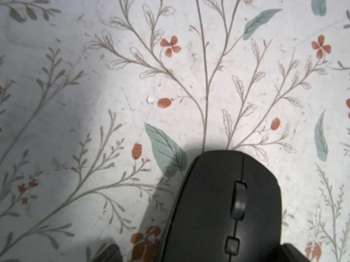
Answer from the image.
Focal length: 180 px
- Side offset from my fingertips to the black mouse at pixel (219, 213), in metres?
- right by 0.010 m
